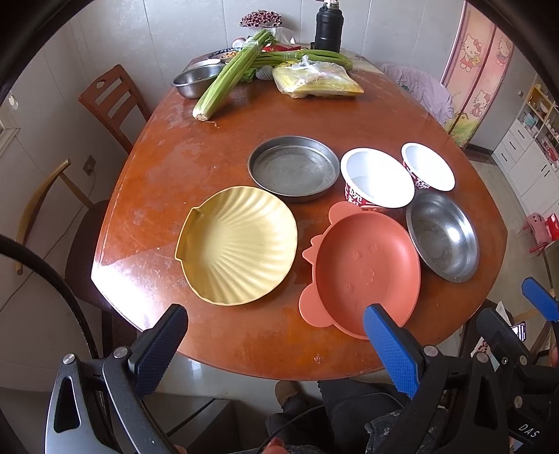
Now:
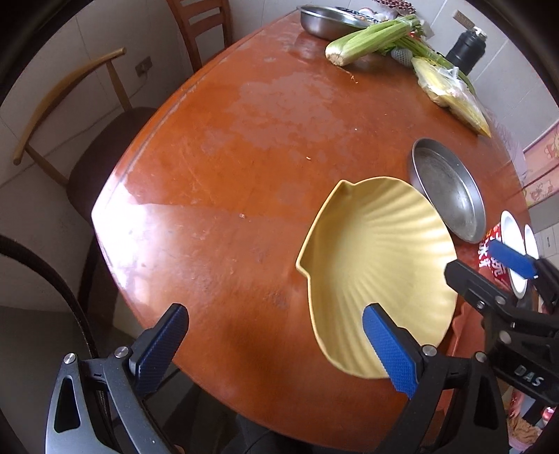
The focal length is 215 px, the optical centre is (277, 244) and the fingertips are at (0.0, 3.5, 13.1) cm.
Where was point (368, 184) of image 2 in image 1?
[210, 201]
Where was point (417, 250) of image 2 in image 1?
[261, 222]
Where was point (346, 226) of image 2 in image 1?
[208, 230]
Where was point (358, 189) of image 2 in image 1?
[205, 208]
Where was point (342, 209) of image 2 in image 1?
[200, 223]
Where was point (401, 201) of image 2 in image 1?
[240, 199]
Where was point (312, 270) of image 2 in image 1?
[187, 260]
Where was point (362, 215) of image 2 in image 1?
[217, 220]
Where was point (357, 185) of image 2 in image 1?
[202, 206]
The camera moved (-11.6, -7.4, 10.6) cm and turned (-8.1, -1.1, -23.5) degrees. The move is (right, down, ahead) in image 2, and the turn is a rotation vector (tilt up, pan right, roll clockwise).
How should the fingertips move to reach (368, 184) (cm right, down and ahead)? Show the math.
Same point in image 1: (210, 201)
Lens distortion: too large to triangulate
Depth ≈ 15.0 cm
Right of the camera ≈ 7.0 cm
Down from the camera ≈ -4.6 cm
Offset = (right, down, depth) - fingertips = (7.0, -4.6, 15.0) - (0.0, 3.5, 13.1) = (7.0, -8.1, 1.9) cm
If I closed now, would that point be between the fingertips? no
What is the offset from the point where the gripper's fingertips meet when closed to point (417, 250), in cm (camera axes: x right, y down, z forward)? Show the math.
Same point in image 1: (261, 222)
Lens distortion: too large to triangulate
Depth ≈ 15.6 cm
Right of the camera ≈ 12.0 cm
Down from the camera ≈ 0.6 cm
Offset = (right, down, depth) - fingertips = (12.0, 0.6, 15.6) - (0.0, 3.5, 13.1) = (12.0, -2.9, 2.5) cm
If I closed now, would that point be between the fingertips? no
